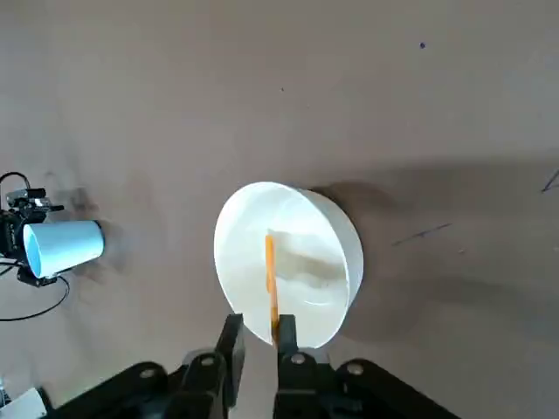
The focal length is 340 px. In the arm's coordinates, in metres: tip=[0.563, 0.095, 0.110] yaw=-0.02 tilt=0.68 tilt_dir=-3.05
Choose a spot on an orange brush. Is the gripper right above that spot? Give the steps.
Orange brush: at (271, 264)
Spot straight below the gripper: (360, 268)
Gap right in the picture ≈ -0.055 m
Gap up in the picture ≈ 0.000 m
Picture right, in the arm's axes = (cos(yaw), sin(yaw)) = (cos(-0.02), sin(-0.02)) = (1.000, -0.020)
Picture up, in the arm's axes = (-sin(yaw), cos(yaw)) = (0.020, 1.000)
Move = gap right × picture right + gap up × picture up = -0.055 × (1.000, -0.020) + 0.000 × (0.020, 1.000) = (-0.055, 0.001) m
Target = tip + move = (0.563, 0.095) + (-0.055, 0.001) = (0.508, 0.096) m
Length of the move = √((-0.055)² + 0.001²) = 0.055 m
Lined up (within 0.02 m)? 0.055 ≥ 0.02, so no
